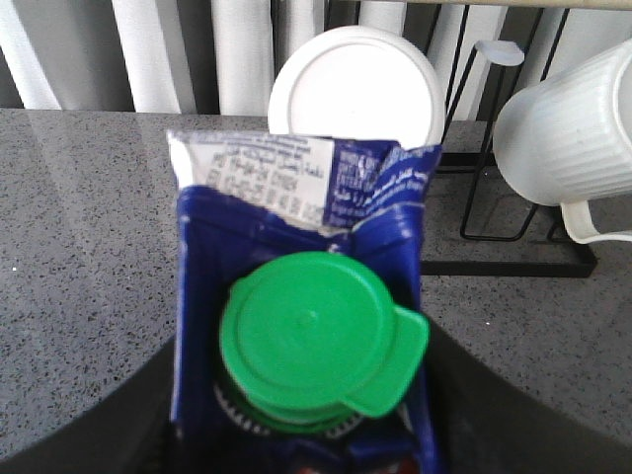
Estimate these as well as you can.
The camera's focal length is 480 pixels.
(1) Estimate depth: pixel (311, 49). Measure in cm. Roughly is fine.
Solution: 24 cm
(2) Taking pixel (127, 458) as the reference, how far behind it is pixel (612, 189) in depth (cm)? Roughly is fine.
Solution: 20 cm
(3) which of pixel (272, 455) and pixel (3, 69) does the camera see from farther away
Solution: Pixel (3, 69)
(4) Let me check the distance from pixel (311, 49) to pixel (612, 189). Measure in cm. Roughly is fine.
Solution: 18 cm
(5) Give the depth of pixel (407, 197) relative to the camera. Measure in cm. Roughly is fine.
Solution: 9 cm
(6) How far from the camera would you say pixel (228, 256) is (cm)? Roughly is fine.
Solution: 9 cm
